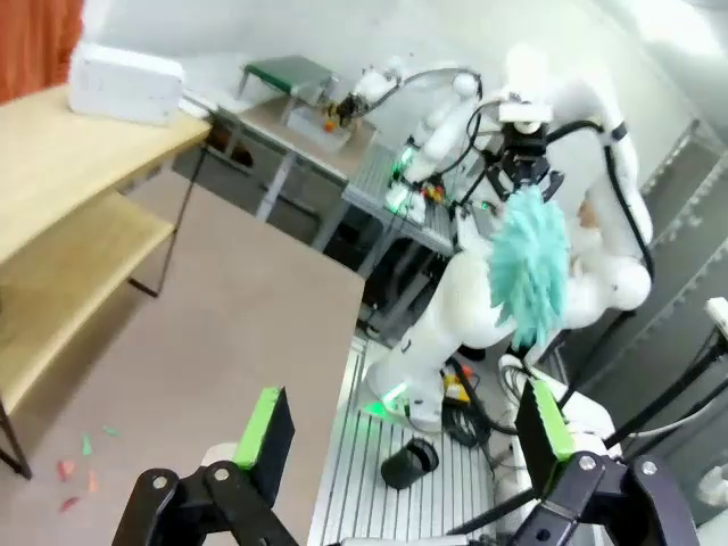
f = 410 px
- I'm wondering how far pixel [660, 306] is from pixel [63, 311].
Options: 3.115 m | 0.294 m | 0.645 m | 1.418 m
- 3.115 m
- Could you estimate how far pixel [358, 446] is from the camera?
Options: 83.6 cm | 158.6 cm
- 83.6 cm
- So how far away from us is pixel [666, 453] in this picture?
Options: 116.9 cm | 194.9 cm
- 194.9 cm
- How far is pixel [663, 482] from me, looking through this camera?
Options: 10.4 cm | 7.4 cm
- 7.4 cm
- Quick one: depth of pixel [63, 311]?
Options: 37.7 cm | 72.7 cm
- 37.7 cm
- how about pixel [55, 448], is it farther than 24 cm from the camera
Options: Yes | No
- Yes
